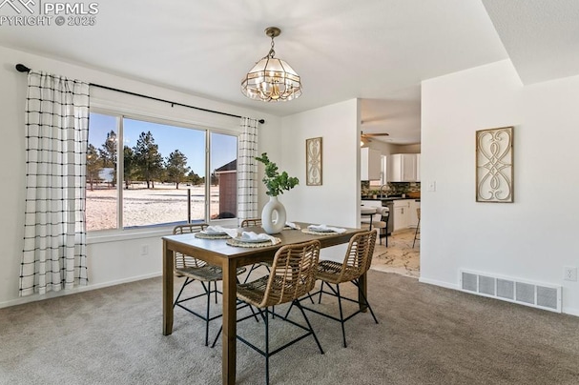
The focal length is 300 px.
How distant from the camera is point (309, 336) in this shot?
2276 mm

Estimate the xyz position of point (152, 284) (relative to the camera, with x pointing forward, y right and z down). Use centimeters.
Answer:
(349, -161, 108)

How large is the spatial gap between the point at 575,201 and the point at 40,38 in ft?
16.3

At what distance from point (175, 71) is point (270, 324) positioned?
2.84 metres

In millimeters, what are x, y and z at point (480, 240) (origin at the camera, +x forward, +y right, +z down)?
(3241, 2033, 515)

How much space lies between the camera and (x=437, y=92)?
356 centimetres

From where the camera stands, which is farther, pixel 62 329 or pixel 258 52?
pixel 258 52

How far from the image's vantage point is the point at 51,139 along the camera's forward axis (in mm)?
2944

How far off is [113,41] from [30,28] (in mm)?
608

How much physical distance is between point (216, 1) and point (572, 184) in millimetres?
3377

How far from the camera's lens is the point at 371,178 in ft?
23.0

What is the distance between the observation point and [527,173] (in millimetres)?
2966

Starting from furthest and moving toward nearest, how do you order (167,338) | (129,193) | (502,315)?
(129,193), (502,315), (167,338)

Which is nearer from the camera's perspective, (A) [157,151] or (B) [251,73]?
(B) [251,73]

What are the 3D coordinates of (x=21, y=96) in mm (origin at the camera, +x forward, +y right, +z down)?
(2852, -2576, -920)

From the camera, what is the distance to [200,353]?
6.67 ft

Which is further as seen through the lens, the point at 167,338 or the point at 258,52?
the point at 258,52

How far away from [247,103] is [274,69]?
244cm

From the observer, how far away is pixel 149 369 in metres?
1.84

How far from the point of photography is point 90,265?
3.28 metres

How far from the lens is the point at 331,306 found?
286cm

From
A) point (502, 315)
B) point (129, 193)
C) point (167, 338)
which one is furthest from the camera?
point (129, 193)

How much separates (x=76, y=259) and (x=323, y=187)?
132 inches
